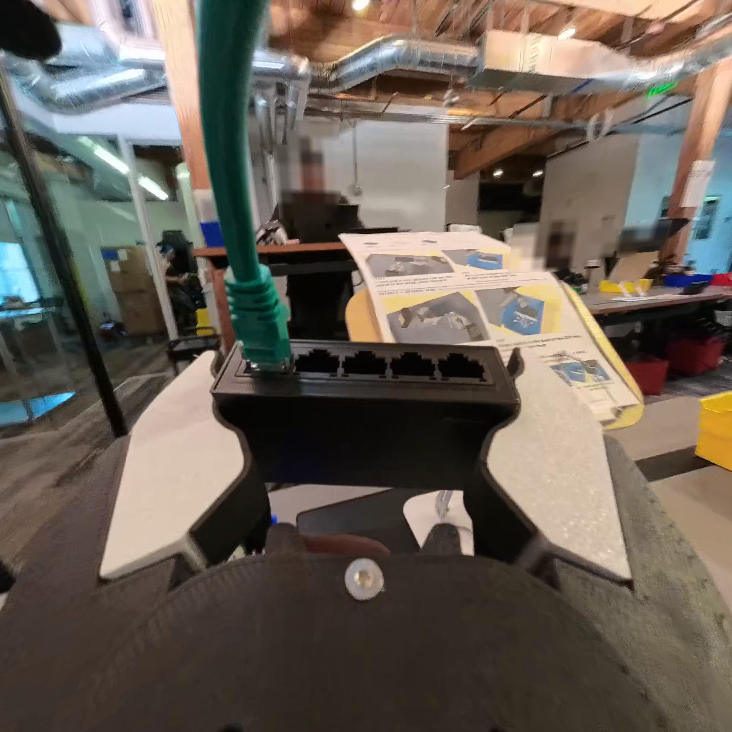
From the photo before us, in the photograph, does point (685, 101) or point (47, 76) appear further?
point (685, 101)

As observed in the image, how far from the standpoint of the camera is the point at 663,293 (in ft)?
8.139

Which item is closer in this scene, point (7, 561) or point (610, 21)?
point (7, 561)

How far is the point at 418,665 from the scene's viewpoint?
0.041m

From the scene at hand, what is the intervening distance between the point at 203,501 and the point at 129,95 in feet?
12.868

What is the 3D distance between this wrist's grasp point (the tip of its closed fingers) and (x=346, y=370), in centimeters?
4.9

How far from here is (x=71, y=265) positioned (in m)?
1.222

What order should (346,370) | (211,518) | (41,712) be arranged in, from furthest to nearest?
(346,370) > (211,518) > (41,712)

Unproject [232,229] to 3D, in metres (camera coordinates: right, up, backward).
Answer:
(-0.027, 0.028, -0.063)

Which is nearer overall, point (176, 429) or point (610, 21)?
point (176, 429)

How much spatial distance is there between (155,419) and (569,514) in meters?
0.103

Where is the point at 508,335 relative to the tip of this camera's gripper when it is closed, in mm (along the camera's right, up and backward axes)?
(182, 29, -250)

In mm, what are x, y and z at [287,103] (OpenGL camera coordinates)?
(-688, 2307, -2695)

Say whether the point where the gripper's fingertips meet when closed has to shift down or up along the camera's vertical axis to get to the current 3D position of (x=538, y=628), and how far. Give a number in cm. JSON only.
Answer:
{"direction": "down", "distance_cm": 4.8}

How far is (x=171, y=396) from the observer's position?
3.64 inches

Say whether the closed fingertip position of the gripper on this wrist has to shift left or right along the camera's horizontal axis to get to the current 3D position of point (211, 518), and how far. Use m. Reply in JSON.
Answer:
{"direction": "left", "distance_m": 0.031}

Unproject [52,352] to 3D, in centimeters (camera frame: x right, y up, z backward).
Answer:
(-347.7, 15.0, -340.1)

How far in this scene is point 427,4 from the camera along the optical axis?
2990mm

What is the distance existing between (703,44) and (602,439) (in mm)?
4988

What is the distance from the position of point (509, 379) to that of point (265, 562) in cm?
7.6

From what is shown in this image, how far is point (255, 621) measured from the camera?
0.146ft

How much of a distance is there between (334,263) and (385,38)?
94.76 inches

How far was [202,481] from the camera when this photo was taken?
0.224 feet

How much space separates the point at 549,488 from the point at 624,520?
13 millimetres

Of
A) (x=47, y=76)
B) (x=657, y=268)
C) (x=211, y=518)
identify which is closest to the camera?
(x=211, y=518)

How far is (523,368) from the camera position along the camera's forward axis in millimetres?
104

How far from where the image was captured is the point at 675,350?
277.7 centimetres
